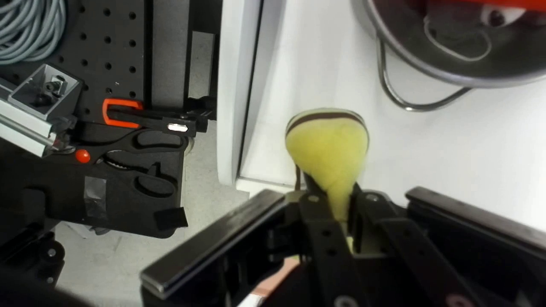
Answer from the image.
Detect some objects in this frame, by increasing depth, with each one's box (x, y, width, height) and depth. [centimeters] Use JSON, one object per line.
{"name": "metal pot", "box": [355, 0, 191, 112], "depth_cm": 15.0}
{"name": "aluminum profile bracket", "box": [0, 64, 83, 93], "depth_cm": 29.6}
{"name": "gray coiled cable", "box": [0, 0, 66, 65], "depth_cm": 30.0}
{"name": "black pegboard", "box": [0, 0, 152, 123], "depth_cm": 30.8}
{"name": "black scissors", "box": [44, 128, 143, 36], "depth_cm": 34.8}

